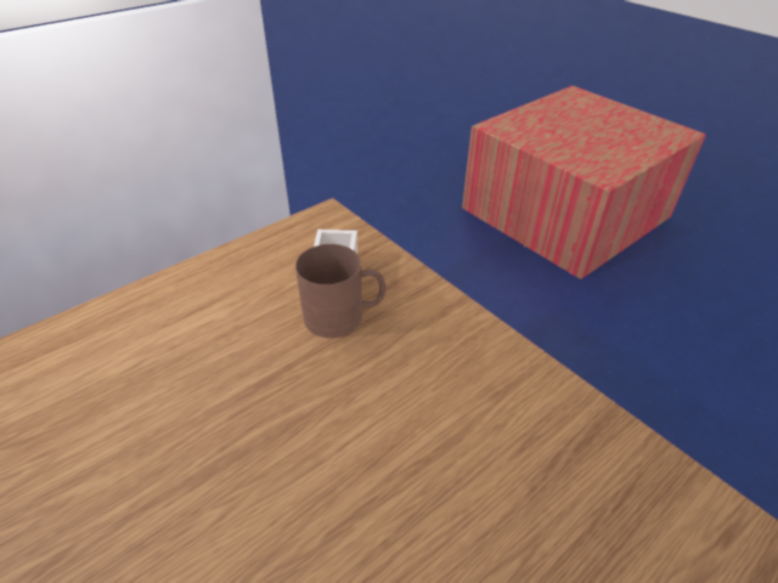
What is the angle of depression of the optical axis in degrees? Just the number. 42
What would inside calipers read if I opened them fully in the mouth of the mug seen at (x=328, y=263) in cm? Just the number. 9.2
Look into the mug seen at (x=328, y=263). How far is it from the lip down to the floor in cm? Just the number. 10.7
